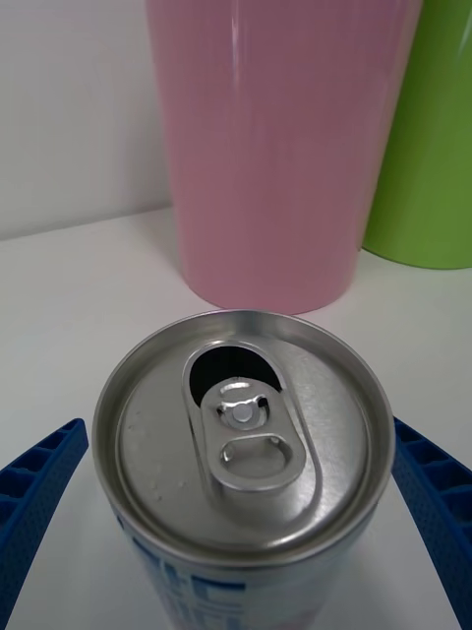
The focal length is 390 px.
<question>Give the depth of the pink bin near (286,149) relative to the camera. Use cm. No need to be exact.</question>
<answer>21 centimetres.</answer>
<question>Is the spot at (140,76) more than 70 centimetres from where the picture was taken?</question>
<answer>No.</answer>
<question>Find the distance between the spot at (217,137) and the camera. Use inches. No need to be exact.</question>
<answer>9 inches.</answer>
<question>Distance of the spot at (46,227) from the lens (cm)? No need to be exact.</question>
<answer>40 centimetres.</answer>
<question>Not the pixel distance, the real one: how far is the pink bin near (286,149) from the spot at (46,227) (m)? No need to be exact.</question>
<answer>0.30 metres.</answer>
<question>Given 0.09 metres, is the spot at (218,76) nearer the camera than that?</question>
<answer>No.</answer>
